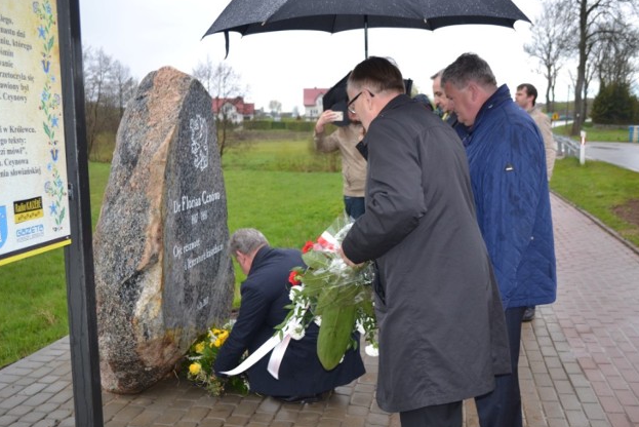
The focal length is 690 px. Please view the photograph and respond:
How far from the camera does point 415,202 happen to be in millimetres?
2464

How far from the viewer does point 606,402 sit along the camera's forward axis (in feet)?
14.8

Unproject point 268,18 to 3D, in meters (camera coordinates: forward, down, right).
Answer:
(3.16, -0.90, -0.24)

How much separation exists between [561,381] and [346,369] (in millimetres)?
1621

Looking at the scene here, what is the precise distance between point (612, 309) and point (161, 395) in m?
4.59

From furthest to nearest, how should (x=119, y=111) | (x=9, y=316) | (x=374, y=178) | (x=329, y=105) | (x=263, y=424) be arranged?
(x=119, y=111) → (x=9, y=316) → (x=329, y=105) → (x=263, y=424) → (x=374, y=178)

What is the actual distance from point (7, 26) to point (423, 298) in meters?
1.85

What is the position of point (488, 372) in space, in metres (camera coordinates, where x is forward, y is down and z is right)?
(2.68, 0.62, 0.66)

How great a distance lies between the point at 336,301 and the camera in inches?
130

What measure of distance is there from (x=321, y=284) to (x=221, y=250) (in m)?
2.28

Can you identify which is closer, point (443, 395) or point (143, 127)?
point (443, 395)

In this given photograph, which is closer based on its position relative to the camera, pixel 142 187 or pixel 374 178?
pixel 374 178

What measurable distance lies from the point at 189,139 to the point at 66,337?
7.98ft

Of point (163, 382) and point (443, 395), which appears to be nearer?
point (443, 395)

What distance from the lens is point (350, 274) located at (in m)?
3.22

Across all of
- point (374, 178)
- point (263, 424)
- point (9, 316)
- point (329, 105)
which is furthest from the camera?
point (9, 316)

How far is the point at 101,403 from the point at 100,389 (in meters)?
0.07

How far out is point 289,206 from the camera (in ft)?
50.3

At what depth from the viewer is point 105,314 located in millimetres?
4489

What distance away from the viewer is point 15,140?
102 inches

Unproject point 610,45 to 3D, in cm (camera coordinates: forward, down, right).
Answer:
(4110, -1007, 1749)

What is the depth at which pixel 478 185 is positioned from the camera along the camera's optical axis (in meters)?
3.33

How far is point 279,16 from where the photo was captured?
3.25m
